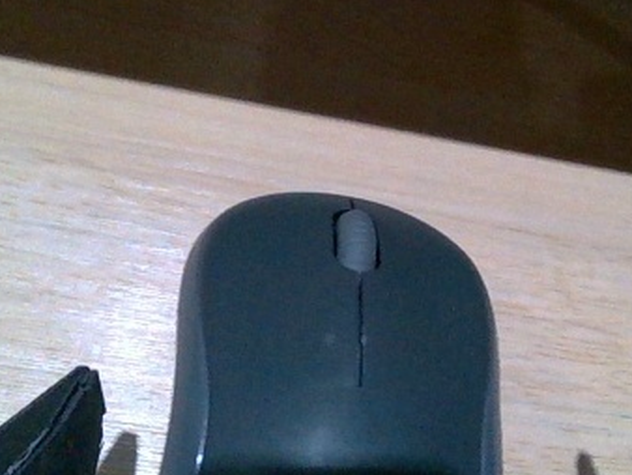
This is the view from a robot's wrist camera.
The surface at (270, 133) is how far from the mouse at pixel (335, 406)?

about 79 mm

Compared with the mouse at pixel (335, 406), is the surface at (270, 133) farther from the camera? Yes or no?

yes

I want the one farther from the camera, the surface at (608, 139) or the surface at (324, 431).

the surface at (608, 139)

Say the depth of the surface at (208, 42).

about 177 mm

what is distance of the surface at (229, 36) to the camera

about 179 mm

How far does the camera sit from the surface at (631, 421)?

about 151 mm

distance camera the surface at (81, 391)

about 94 mm

